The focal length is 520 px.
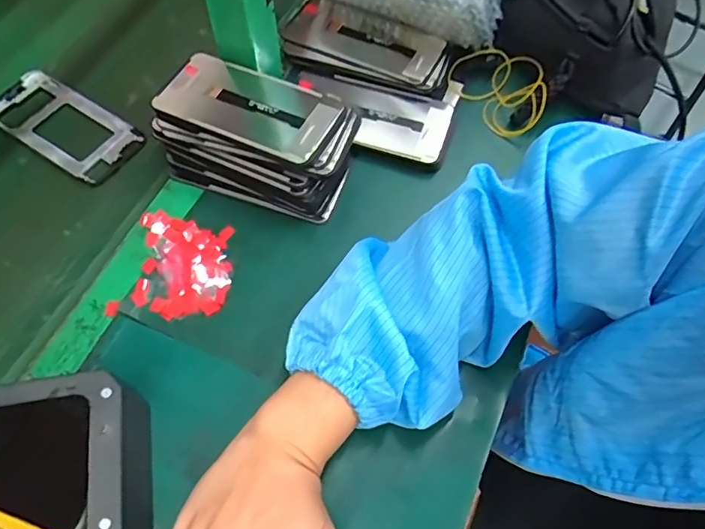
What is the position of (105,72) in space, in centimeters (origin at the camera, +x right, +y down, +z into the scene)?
(-26.2, -20.3, 55.7)

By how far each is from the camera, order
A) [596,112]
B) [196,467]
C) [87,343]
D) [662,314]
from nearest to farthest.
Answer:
1. [662,314]
2. [196,467]
3. [87,343]
4. [596,112]

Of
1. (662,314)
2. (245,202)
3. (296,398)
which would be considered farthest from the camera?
(245,202)

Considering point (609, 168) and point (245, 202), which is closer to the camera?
point (609, 168)

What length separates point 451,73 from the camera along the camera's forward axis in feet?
1.721

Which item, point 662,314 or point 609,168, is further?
point 609,168

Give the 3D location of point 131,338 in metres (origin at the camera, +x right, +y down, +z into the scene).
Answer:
(-0.175, 0.059, 0.405)

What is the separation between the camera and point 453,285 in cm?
34.2

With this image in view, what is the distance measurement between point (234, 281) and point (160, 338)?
0.242 ft

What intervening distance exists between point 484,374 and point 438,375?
7.4 centimetres

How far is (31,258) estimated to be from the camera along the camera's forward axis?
17.86 inches

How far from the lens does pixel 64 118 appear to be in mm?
518

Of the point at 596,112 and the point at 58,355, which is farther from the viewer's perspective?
the point at 596,112

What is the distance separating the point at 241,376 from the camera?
394mm

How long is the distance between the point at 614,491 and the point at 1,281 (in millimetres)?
495

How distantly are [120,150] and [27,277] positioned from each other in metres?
0.146

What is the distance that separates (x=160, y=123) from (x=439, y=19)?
26.7 centimetres

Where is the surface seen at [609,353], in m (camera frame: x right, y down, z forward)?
(0.152, 0.053, 0.305)

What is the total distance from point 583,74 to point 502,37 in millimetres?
99

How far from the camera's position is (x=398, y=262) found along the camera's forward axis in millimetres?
356

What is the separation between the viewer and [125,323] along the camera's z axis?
16.09 inches

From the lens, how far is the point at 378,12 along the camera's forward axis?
53.5 cm

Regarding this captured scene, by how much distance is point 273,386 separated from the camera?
389mm
